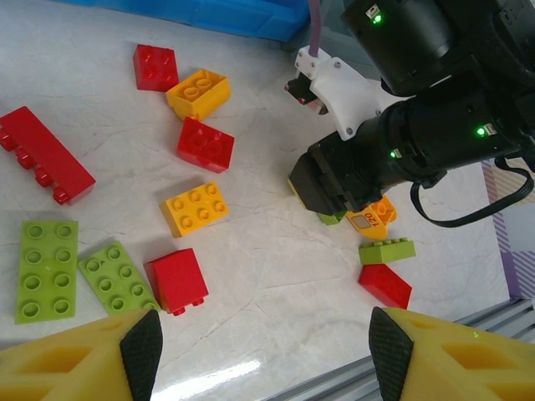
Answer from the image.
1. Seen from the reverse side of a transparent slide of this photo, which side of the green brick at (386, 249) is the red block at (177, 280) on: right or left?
Right
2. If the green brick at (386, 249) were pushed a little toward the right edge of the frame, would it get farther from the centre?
Yes
